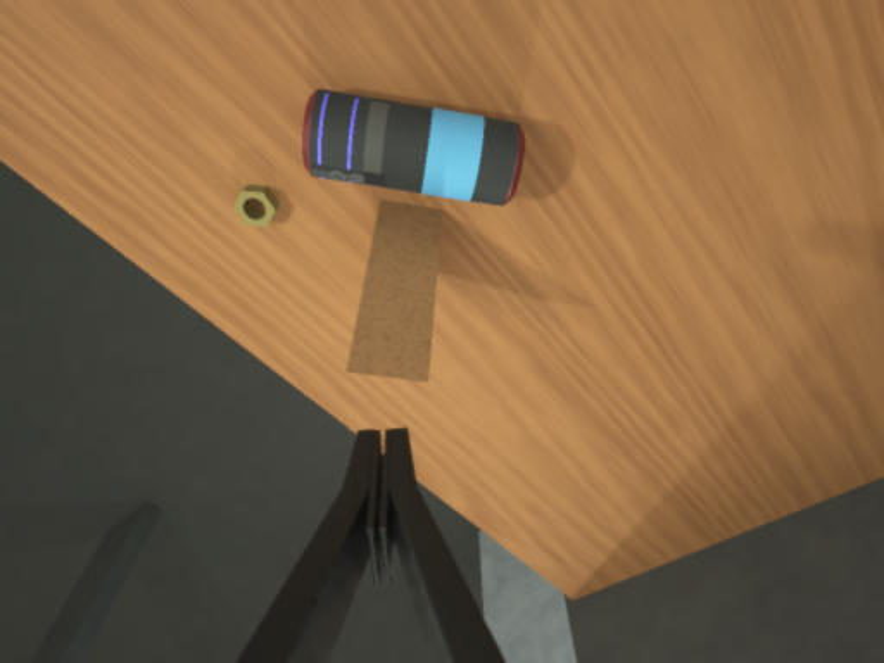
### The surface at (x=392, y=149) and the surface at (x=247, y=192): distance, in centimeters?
12

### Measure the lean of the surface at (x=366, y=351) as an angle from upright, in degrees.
17

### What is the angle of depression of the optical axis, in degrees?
55

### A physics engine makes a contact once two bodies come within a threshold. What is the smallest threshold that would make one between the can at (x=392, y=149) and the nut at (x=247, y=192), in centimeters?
5

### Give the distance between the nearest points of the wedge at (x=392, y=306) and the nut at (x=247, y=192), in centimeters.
7

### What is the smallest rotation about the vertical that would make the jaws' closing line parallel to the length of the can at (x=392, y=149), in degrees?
10

